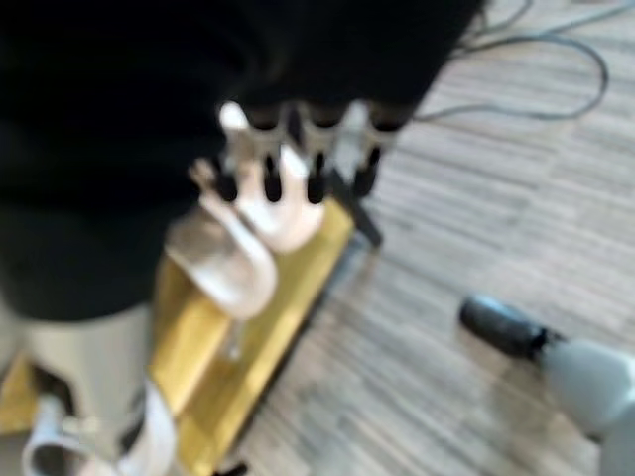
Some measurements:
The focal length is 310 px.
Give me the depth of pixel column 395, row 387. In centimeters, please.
55.4 cm.
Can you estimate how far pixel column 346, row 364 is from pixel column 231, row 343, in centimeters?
22.1 cm.
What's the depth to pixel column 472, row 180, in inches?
23.0 in.
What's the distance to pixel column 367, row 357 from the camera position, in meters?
0.586 m.
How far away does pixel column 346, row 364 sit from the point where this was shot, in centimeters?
59.8 cm.
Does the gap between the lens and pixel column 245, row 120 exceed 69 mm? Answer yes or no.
Yes.
